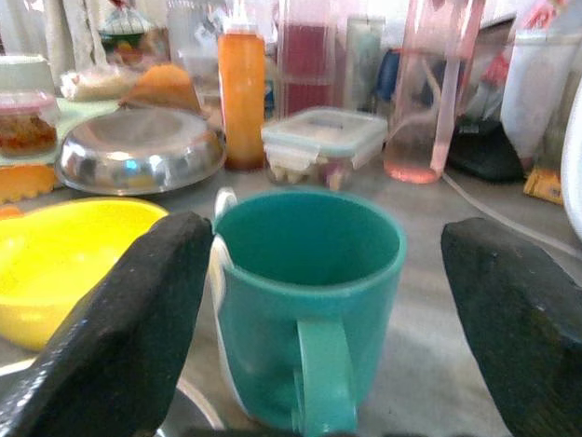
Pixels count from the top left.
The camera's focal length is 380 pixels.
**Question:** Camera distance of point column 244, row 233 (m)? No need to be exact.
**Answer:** 0.18 m

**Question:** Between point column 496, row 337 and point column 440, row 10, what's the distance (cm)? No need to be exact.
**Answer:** 39 cm

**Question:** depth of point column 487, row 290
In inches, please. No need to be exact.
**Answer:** 3 in

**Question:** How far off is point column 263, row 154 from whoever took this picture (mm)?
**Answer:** 457 mm

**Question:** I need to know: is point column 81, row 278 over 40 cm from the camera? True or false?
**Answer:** false

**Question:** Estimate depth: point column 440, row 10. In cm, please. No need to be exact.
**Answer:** 37 cm

